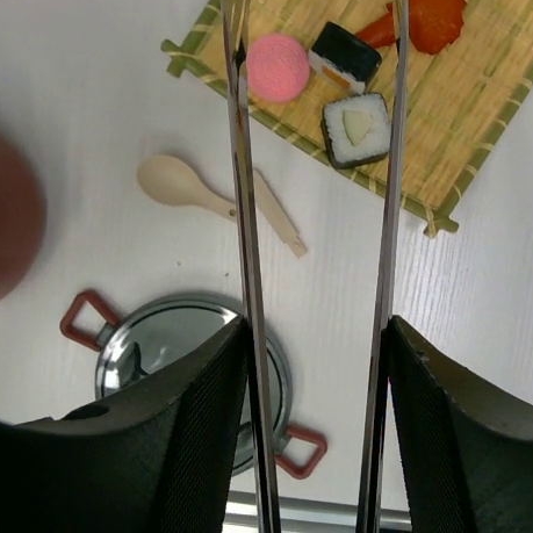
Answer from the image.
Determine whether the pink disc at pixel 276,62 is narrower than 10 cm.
Yes.
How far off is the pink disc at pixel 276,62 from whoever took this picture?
29.8 cm.
